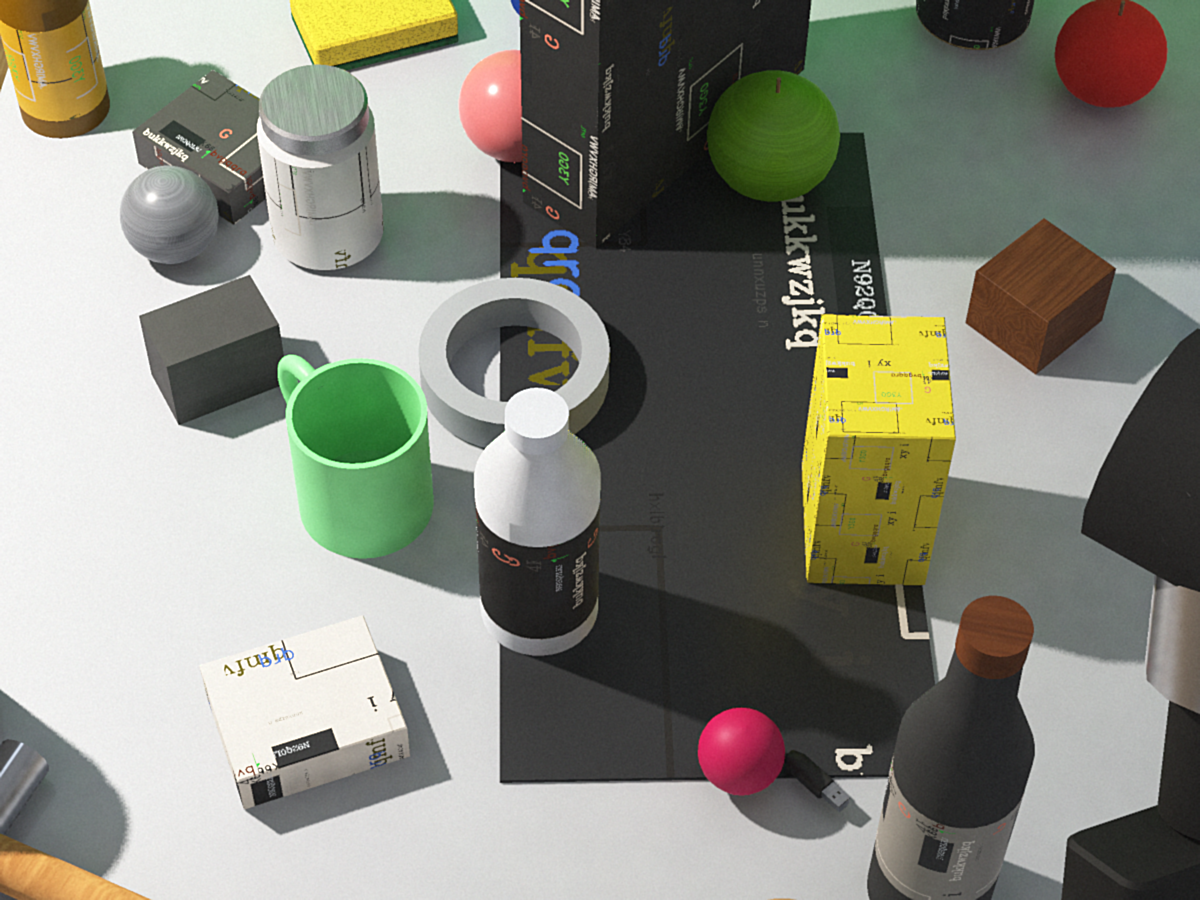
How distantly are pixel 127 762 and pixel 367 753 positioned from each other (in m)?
0.123

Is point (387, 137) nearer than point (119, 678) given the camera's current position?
No

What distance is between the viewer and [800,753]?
46.92 inches

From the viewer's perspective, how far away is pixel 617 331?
1371 mm

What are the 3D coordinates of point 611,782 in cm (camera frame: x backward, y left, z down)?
(-119.4, -0.6, 16.6)

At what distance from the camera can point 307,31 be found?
4.887 feet

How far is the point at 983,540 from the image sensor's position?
128.8 centimetres

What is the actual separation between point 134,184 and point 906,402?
478 millimetres

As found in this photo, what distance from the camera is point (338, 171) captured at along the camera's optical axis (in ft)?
4.372

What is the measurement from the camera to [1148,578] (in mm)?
1274

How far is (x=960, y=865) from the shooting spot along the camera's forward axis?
1.079 m

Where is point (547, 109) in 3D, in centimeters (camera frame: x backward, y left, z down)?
(-135.2, 3.0, -19.3)

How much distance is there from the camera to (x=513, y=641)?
123.1 cm

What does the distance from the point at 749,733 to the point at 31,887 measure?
0.350 metres

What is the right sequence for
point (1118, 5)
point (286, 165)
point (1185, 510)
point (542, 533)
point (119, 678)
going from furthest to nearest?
point (1118, 5), point (286, 165), point (119, 678), point (542, 533), point (1185, 510)

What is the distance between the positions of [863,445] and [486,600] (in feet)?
0.688

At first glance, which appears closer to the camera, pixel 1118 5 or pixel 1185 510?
pixel 1185 510
